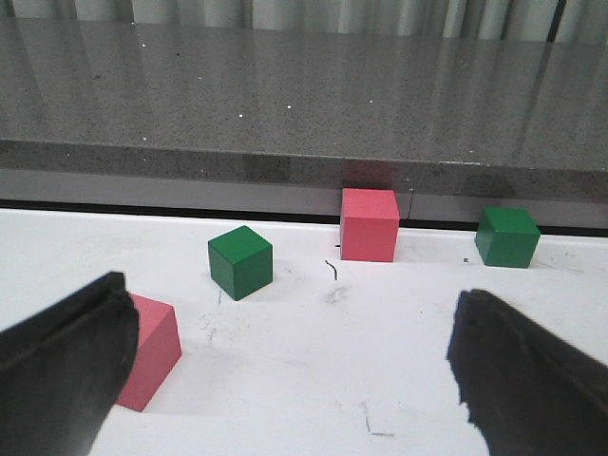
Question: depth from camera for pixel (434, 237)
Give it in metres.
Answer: 0.566 m.

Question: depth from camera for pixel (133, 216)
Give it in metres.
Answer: 0.589 m.

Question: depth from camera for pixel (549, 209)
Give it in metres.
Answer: 0.561 m.

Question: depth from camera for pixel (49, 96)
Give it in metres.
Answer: 0.667 m.

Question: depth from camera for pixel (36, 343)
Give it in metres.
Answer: 0.070 m.

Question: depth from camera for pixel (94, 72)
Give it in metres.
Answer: 0.763 m.

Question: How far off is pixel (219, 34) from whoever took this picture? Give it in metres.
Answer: 1.010 m.

